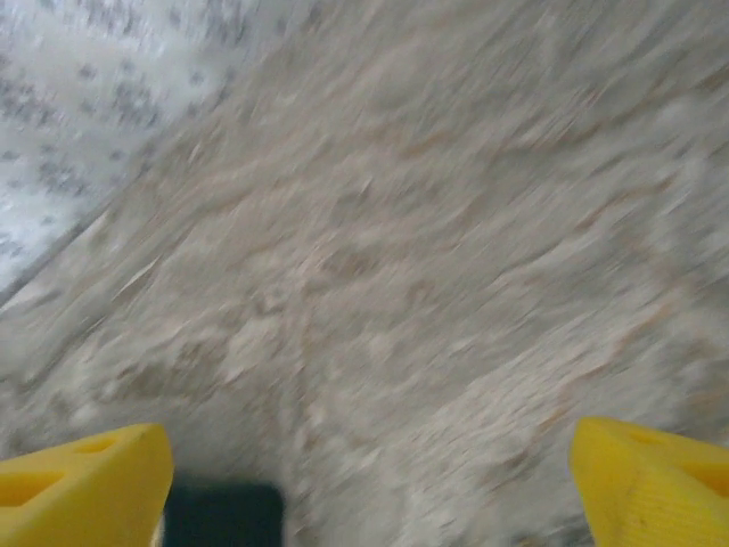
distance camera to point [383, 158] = 27.4 cm
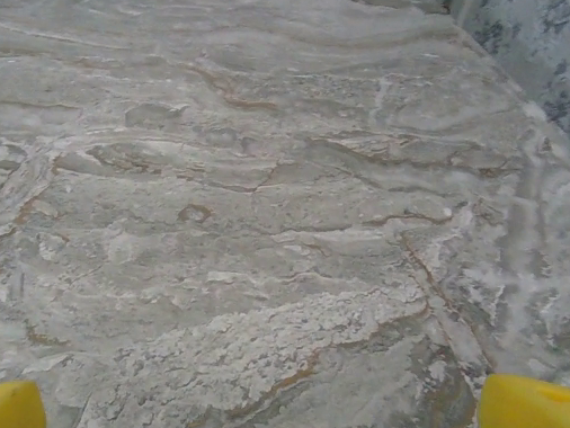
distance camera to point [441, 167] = 24.1 cm
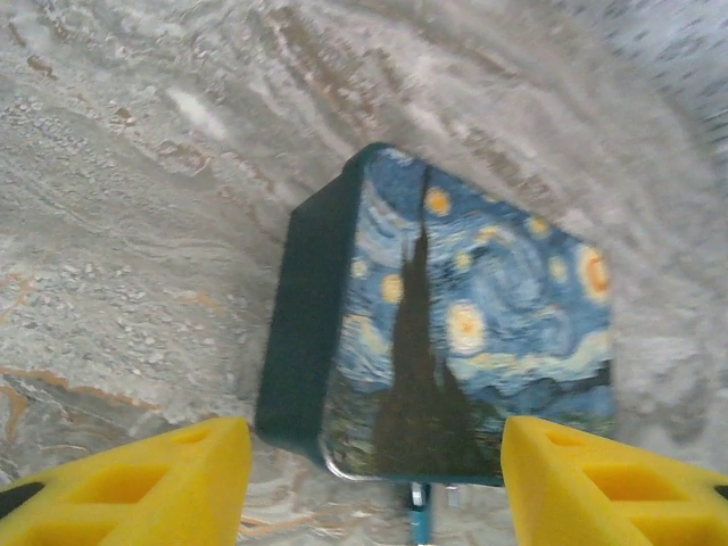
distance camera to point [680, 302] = 47.7 cm
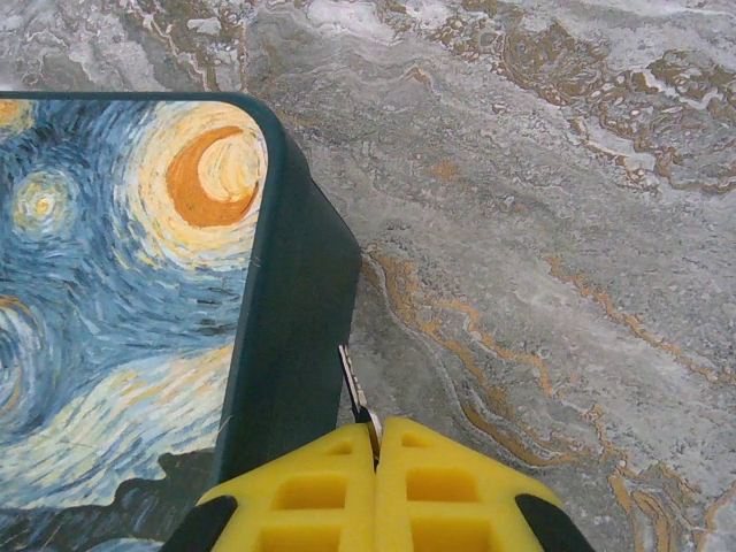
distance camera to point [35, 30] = 20.6 cm
